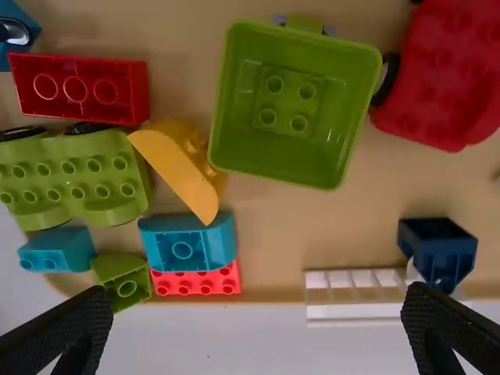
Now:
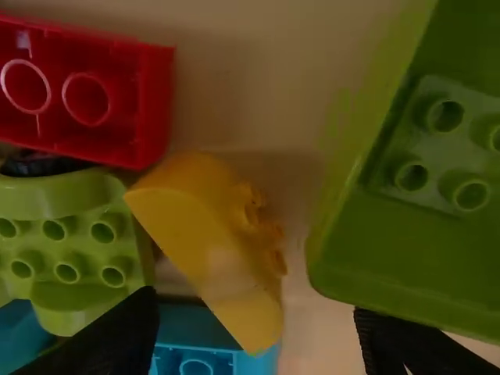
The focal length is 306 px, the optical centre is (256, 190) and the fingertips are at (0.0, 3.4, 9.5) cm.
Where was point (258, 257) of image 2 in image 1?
[202, 167]
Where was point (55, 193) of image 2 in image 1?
[94, 141]
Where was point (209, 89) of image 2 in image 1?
[169, 81]
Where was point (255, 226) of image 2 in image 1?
[198, 150]
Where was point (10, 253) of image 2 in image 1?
[71, 184]
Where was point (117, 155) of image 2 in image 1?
[123, 119]
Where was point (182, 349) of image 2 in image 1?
[171, 233]
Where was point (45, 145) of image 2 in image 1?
[86, 118]
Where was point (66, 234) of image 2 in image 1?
[100, 167]
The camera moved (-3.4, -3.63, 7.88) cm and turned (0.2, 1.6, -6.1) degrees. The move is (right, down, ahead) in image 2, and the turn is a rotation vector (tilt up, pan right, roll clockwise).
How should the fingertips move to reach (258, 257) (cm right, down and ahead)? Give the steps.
In image 1: (202, 167)
Lens distortion: small
Without the rotation = (202, 167) rotated by (-0.2, -1.6, 6.1) degrees = (196, 162)
Parallax in y = 162 − 257 = -95 px
Pixels from centre = 162 − 190 = -28 px
Depth = (focal length × move down − pixels from centre × move ahead) ÷ parallax = (306 × (-3.63) − (-28) × 7.88) ÷ (-95) = (-1110.78 − (-220.64)) ÷ (-95) = -890.14 ÷ (-95) = 9.4 cm
Right of the camera = (x − centre x) × depth ÷ focal length = (258 − 256) × 9.4 ÷ 306 = 0.1 cm
Down from the camera = (y − centre y) × depth ÷ focal length = (257 − 190) × 9.4 ÷ 306 = 2.1 cm
From the fingertips = (right, down, depth) − fingertips = (0.1, 2.1, 9.4) − (0.0, 3.4, 9.5) = (0.1, -1.3, -0.1) cm
Between the fingers? maybe
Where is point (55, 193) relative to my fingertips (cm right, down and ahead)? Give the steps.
In image 1: (94, 141)
Lens distortion: small
Without the rotation = (94, 141) rotated by (-0.2, -1.6, 6.1) degrees = (89, 124)
Parallax in y = 124 − 193 = -69 px
Pixels from centre = 124 − 190 = -66 px
Depth = (focal length × move down − pixels from centre × move ahead) ÷ parallax = (306 × (-3.63) − (-66) × 7.88) ÷ (-69) = (-1110.78 − (-520.08)) ÷ (-69) = -590.7 ÷ (-69) = 8.6 cm
Right of the camera = (x − centre x) × depth ÷ focal length = (55 − 256) × 8.6 ÷ 306 = -5.6 cm
Down from the camera = (y − centre y) × depth ÷ focal length = (193 − 190) × 8.6 ÷ 306 = 0.1 cm
From the fingertips = (right, down, depth) − fingertips = (-5.6, 0.1, 8.6) − (0.0, 3.4, 9.5) = (-5.6, -3.3, -0.9) cm
Between the fingers? no
